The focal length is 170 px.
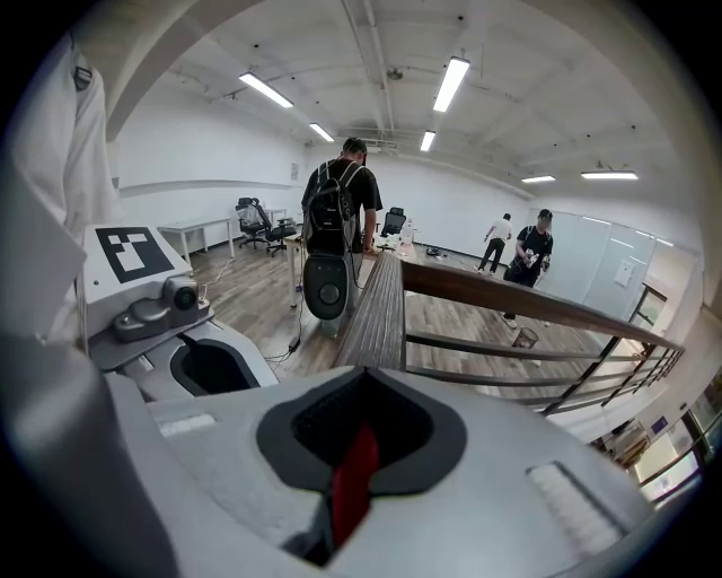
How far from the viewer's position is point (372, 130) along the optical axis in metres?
3.678

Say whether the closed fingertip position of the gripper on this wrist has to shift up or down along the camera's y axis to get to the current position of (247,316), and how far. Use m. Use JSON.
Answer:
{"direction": "down", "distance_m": 0.243}

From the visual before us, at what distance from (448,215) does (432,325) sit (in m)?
4.306

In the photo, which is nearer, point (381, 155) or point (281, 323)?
point (281, 323)

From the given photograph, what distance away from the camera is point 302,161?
15.337 feet

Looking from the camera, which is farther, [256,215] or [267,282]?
[256,215]

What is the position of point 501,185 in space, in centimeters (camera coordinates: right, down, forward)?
(419.4, -308.7, 401.5)

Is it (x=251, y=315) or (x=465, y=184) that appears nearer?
(x=251, y=315)

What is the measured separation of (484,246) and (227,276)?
6461mm

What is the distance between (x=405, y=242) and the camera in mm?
1370

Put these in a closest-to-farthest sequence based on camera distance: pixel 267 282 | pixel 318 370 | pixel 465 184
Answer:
1. pixel 318 370
2. pixel 267 282
3. pixel 465 184

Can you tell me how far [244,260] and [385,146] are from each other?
4641mm

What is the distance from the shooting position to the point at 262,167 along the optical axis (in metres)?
3.343

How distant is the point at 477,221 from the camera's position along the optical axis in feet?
15.014

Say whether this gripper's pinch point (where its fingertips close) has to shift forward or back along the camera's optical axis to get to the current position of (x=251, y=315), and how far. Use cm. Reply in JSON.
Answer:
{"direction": "forward", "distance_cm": 135.3}

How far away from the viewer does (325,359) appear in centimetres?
120.4

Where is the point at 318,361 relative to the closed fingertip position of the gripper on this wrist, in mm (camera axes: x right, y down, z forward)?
(-336, 507, 1069)

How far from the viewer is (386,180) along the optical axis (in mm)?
4619

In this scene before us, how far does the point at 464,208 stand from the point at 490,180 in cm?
125.6

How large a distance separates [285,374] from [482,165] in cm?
638.8

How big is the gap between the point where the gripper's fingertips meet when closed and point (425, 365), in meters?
1.387

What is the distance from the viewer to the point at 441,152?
3.967 m

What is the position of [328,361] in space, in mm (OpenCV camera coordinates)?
(-269, 560, 1186)

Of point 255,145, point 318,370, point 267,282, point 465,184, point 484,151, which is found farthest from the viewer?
point 465,184

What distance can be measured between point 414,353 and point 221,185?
171.75 inches

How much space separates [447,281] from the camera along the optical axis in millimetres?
387

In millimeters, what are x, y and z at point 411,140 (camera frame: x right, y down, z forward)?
(1263, -4015, 3824)
